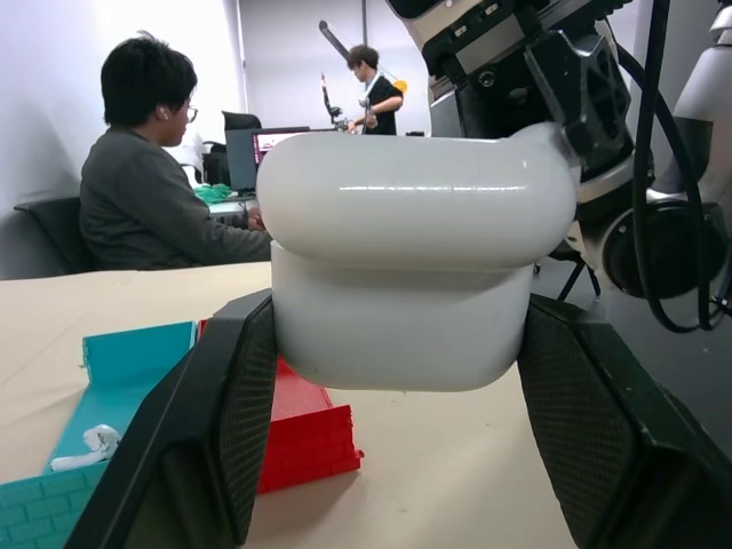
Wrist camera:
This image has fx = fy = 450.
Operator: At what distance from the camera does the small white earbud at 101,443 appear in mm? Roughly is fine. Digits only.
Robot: 302
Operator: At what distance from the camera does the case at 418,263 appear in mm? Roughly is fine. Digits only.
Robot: 76
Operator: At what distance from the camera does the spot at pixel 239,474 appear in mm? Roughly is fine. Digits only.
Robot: 68
